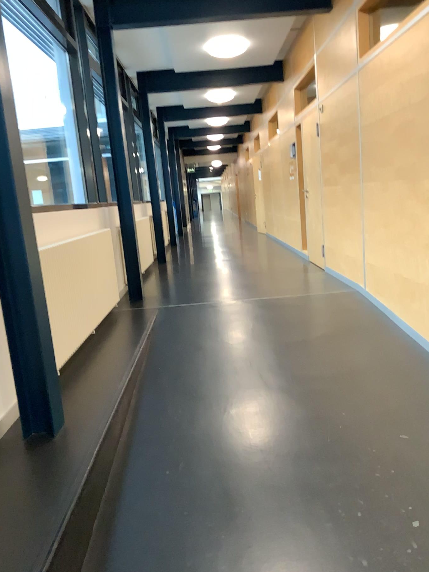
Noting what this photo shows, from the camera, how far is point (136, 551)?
194cm

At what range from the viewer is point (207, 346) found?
3.90m

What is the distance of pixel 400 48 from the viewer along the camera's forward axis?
3.49 metres

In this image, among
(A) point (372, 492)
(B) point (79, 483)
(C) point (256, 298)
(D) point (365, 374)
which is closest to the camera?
(B) point (79, 483)

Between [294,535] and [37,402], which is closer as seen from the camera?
[294,535]

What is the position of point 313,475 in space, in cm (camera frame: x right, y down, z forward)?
(45, 87, 229)

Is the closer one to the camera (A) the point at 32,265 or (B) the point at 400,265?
(A) the point at 32,265

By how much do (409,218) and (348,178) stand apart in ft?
4.97

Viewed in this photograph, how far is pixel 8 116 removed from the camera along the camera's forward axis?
2299mm

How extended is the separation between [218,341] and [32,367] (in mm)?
1828

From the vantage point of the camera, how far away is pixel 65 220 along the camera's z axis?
154 inches

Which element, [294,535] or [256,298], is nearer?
[294,535]

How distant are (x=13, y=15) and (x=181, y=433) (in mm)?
3161

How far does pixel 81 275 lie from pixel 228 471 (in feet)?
6.54

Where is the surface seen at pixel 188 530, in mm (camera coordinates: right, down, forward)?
(-106, 982, 2018)

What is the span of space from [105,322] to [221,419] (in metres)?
1.89

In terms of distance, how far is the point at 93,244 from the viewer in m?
4.08

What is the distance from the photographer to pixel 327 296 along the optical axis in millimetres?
4859

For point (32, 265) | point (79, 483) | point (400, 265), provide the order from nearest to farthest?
point (79, 483)
point (32, 265)
point (400, 265)

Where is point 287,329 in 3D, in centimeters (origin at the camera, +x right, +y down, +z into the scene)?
(60, 36, 412)

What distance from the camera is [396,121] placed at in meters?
3.68

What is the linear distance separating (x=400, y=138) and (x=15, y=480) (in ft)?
10.7

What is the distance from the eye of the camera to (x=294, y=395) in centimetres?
305
